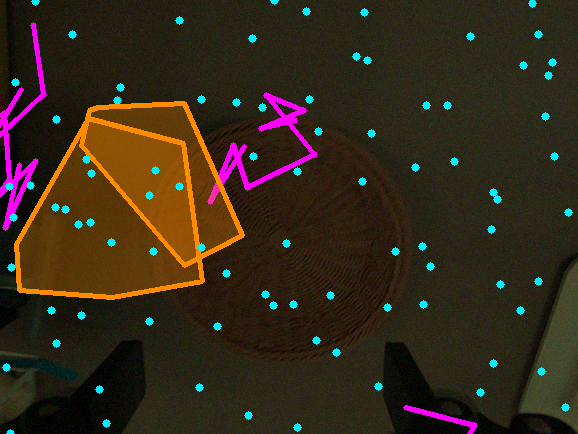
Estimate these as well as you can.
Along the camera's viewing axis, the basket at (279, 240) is 49.0 centimeters out.
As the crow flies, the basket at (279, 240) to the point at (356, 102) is 18.1 centimeters.
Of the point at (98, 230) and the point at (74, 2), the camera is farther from the point at (98, 230).
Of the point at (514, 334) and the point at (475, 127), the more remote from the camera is the point at (514, 334).
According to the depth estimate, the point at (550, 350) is 51.2 centimeters from the camera.
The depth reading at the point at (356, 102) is 45.1 centimeters.
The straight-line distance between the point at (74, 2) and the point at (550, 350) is 70.3 centimeters.
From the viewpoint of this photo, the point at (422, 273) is 50.3 centimeters away.
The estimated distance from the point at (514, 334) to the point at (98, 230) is 55.2 centimeters.
